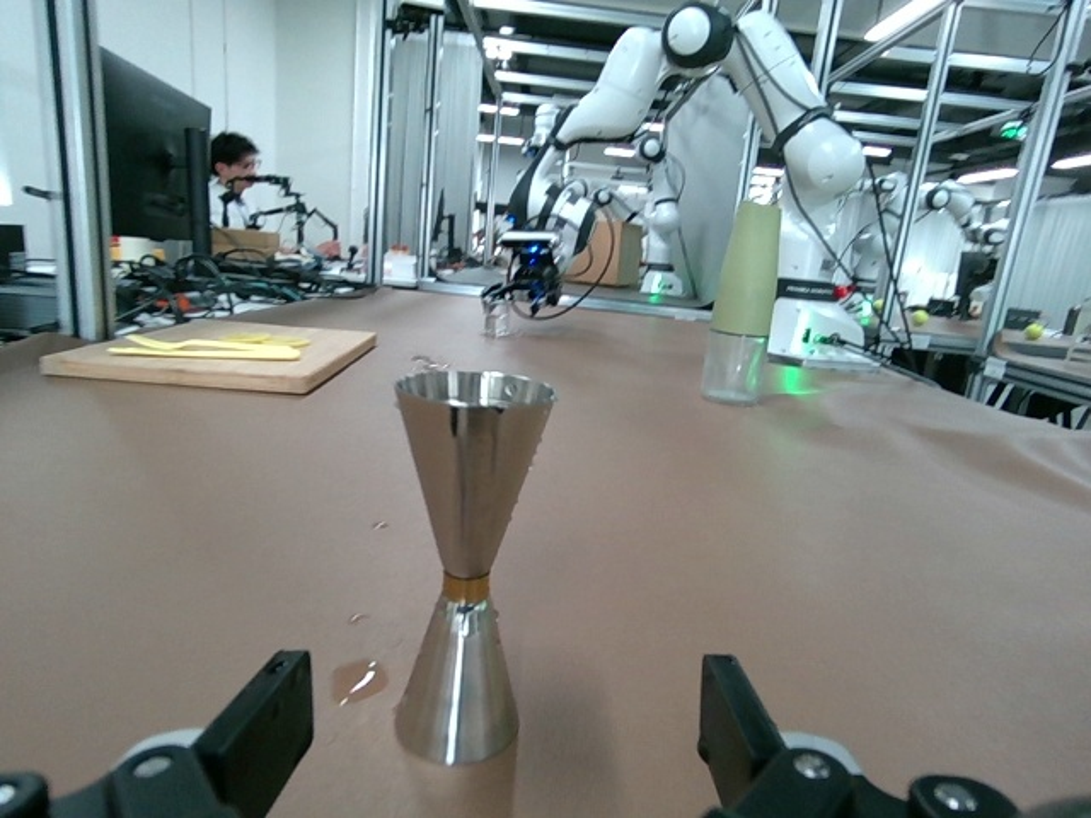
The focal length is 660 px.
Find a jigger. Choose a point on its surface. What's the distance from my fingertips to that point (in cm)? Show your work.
Where the fingertips would meet: at (509, 665), depth ≈ 16.4 cm
Jigger: at (474, 425), depth ≈ 17.4 cm
Ahead = object depth - fingertip depth = 17.4 - 16.4 = 1.0 cm
Right of the fingertips ≈ -1.0 cm
Down from the fingertips ≈ -6.0 cm
Straight-line distance = √(ahead² + right² + down²) = √(1.0² + (-1.0)² + (-6.0)²) = 6.2 cm
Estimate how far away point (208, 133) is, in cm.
141.9
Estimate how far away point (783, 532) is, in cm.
41.3
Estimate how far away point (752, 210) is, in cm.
74.8
